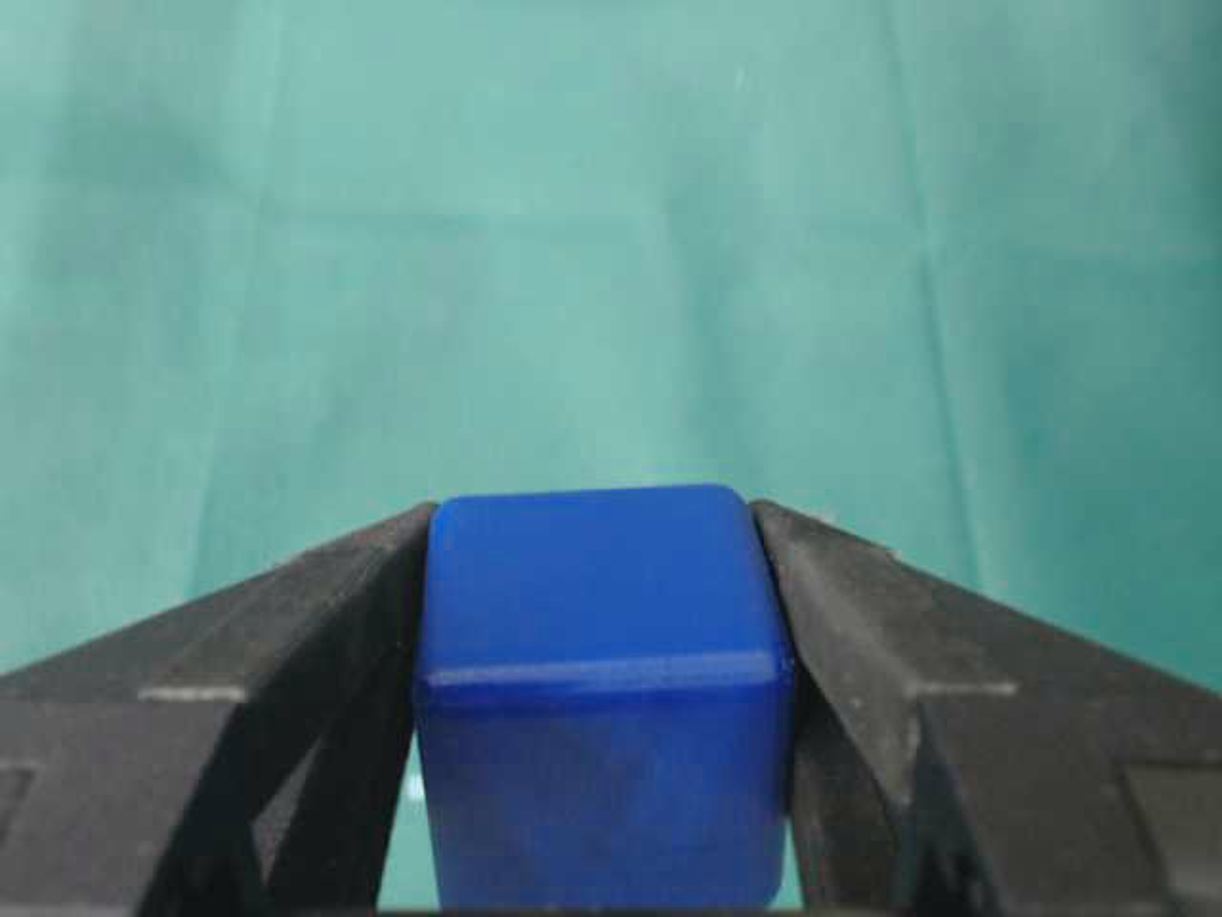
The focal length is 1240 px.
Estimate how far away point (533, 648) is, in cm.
12.2
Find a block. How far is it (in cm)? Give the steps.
Location: (602, 633)
Edges: (417, 696), (793, 696)
Apparent size = 793 - 417 = 376 px
Actual size ≈ 3.7 cm
Distance from the camera = focal length · actual size / apparent size = 1240 · 3.7 / 376 = 12.2 cm
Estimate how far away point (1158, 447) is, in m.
0.429
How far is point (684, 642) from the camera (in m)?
0.124
